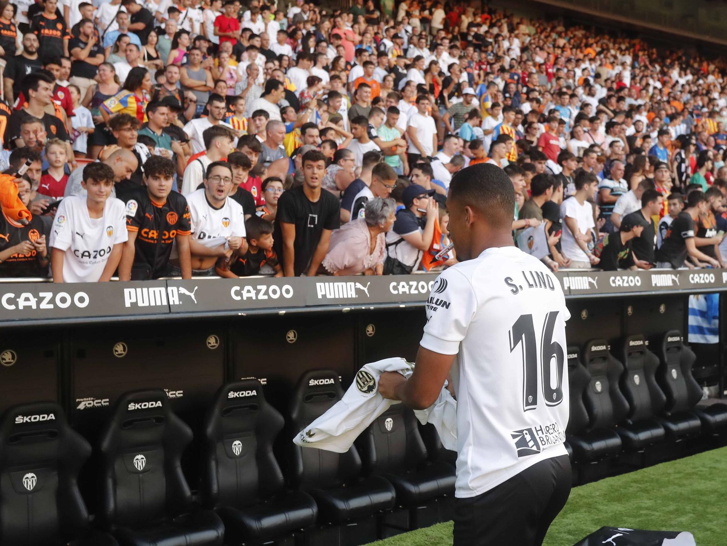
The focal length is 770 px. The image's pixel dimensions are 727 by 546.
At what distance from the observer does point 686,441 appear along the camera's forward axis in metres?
7.59

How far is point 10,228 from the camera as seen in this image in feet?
17.1

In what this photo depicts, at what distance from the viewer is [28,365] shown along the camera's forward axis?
4.33 metres

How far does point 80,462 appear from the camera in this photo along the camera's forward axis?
4.07 metres

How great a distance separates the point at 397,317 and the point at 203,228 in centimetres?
168

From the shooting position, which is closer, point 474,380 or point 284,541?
point 474,380

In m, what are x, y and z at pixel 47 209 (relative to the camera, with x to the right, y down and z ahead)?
(-2.43, -0.48, 5.90)

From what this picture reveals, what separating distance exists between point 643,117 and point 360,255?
1324 centimetres

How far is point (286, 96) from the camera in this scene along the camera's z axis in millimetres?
10602

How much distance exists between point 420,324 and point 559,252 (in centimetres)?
263

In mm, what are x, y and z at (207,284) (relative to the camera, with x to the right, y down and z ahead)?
(-867, 62, 4272)

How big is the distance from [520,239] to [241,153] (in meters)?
3.14

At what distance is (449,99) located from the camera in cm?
1395

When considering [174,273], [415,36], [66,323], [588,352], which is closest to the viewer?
[66,323]

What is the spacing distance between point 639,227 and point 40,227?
19.3 ft

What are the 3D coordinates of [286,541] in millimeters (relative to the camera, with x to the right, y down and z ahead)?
(-478, 1655, 4748)

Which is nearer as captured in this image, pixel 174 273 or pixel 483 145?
pixel 174 273

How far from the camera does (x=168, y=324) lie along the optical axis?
489 centimetres

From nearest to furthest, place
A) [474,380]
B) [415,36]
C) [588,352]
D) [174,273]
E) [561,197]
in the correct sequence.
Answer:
[474,380] < [174,273] < [588,352] < [561,197] < [415,36]

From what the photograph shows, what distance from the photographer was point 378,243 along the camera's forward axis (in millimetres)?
6184

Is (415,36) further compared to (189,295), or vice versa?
(415,36)

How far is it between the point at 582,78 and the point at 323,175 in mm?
14726

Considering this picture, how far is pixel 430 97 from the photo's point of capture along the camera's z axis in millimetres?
12194
